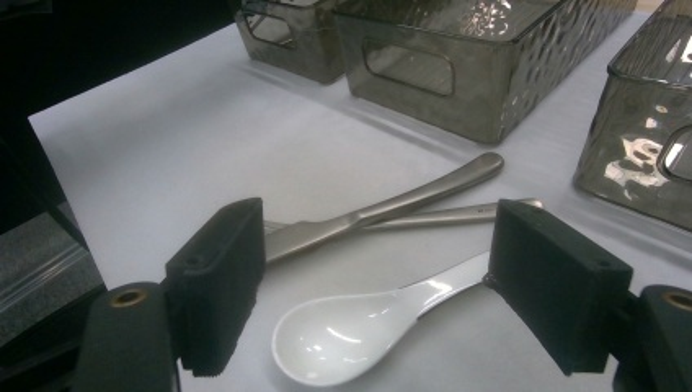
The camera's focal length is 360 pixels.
(1) Does the camera see the knife at (x=384, y=206) from a shorter distance than the spoon at (x=351, y=332)?
Solution: No.
(2) Guess how far the point at (x=438, y=97) is from the lens.
Solution: 0.253 meters.
(3) If I'm looking through this camera, how far away is the point at (x=382, y=51)?
Solution: 0.267 meters.
(4) How far from the camera would you say the point at (x=619, y=100) is?
Solution: 0.165 meters.
(5) How far is it from the knife at (x=384, y=206) over to the spoon at (x=351, y=332)?
Solution: 0.080 meters.
(6) What's the z-distance of the point at (x=229, y=278) from the camera?
Solution: 0.074 meters.
(7) Which of the point at (x=312, y=265) or the point at (x=190, y=267) is the shorter distance from the camera?
Solution: The point at (x=190, y=267).
